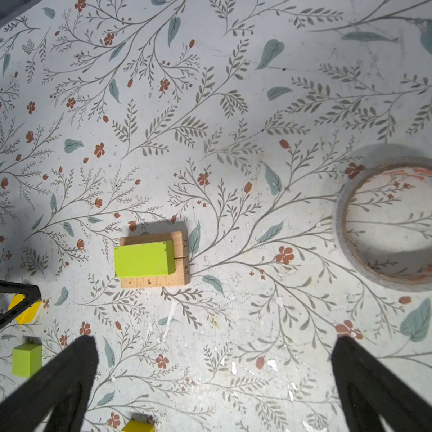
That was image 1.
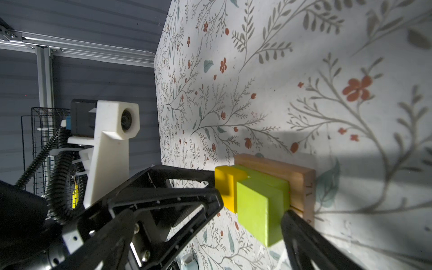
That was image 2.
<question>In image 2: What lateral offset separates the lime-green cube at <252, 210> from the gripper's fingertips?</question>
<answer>right 3.1cm</answer>
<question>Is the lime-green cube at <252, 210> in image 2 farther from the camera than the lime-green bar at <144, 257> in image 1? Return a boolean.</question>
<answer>false</answer>
